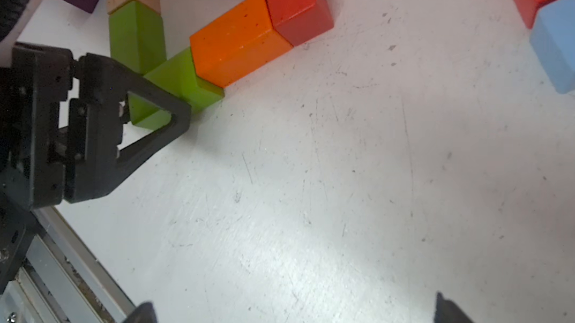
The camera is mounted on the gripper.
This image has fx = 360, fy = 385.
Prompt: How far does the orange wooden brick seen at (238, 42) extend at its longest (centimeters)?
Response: 5.9

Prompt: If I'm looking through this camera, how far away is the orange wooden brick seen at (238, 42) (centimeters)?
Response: 22.8

